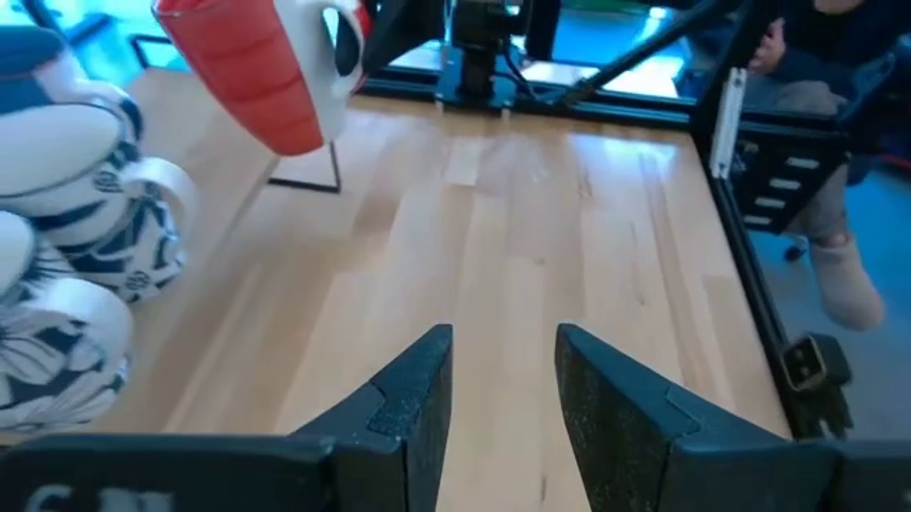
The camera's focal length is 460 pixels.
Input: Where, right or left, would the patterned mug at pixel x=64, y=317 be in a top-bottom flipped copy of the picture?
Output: Left.
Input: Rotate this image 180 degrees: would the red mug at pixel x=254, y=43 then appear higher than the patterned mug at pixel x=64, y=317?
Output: No.
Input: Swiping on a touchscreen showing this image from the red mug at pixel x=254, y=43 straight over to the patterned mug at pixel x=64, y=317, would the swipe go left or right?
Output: Left.
